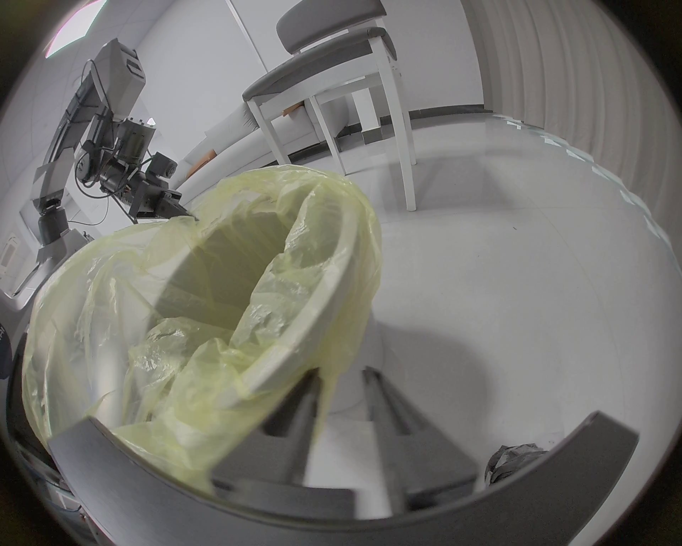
How far is the spot at pixel (420, 126) away from the spot at pixel (492, 398)? Use inches.
=> Approximately 69.1 in.
Tell me the depth offset from the spot at pixel (221, 224) to the spot at pixel (443, 217). Use inches.
=> Approximately 10.3 in.
Of the spot at pixel (420, 126) and the spot at pixel (492, 398), which is a longer way from the camera?
=> The spot at pixel (420, 126).
The spot at pixel (344, 418) or the spot at pixel (318, 143), farther from camera?
=> The spot at pixel (318, 143).
Find the depth of the spot at pixel (509, 304). Use inches.
=> Approximately 9.4 in.
Measure the spot at pixel (443, 217) to the spot at pixel (344, 418), straight line. Use inches.
=> Approximately 18.9 in.
